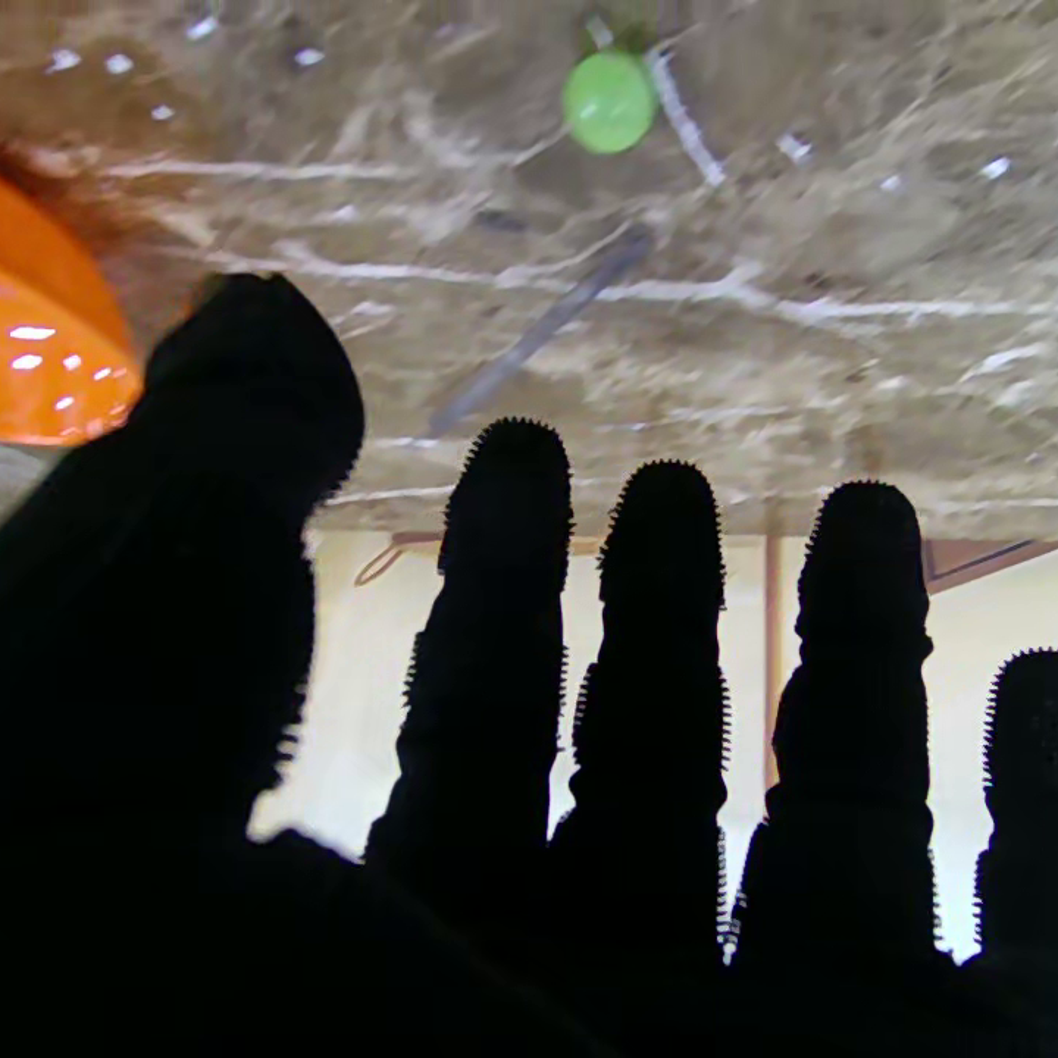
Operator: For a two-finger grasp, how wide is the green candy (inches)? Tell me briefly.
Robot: Probably around 0.8 inches.
